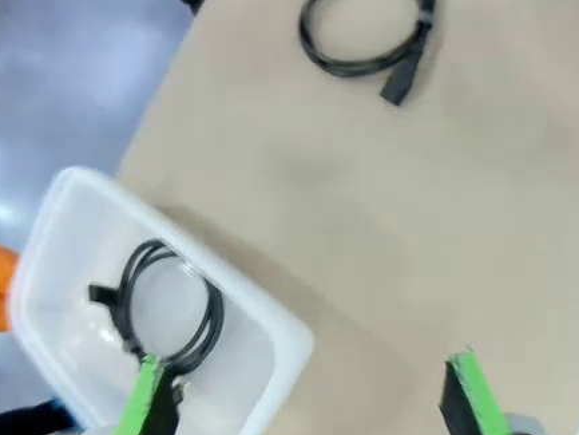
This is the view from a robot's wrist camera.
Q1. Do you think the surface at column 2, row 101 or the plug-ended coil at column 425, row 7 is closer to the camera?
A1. The plug-ended coil at column 425, row 7

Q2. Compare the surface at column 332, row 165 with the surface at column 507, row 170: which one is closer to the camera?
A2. The surface at column 507, row 170

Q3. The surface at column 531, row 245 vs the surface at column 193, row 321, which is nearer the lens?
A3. The surface at column 531, row 245

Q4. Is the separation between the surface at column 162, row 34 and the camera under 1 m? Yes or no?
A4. No

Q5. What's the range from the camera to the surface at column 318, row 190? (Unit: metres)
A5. 0.489 m

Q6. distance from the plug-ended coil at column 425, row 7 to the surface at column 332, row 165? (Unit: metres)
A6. 0.191 m

